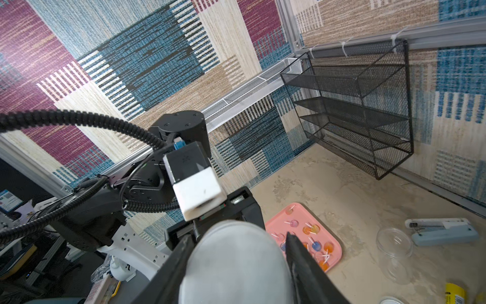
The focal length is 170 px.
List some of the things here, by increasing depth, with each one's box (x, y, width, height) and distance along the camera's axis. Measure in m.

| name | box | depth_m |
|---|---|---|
| clear plastic jar | [376, 228, 37, 56] | 0.327 |
| lollipop | [323, 242, 11, 11] | 0.472 |
| lollipop | [309, 237, 13, 15] | 0.489 |

